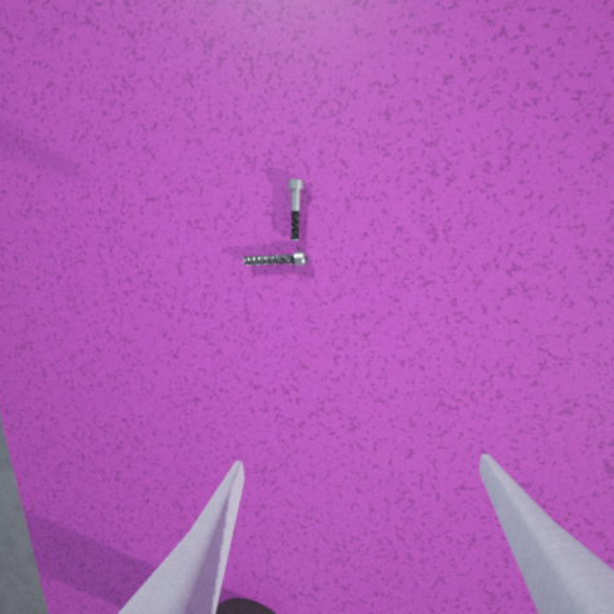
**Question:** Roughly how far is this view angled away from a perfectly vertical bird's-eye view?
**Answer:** 21 degrees

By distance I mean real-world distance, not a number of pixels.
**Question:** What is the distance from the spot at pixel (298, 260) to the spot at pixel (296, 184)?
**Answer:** 2 in

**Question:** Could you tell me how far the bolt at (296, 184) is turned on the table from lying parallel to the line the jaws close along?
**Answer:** 86 degrees

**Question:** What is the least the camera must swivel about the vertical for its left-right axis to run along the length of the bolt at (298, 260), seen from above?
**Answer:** 4 degrees

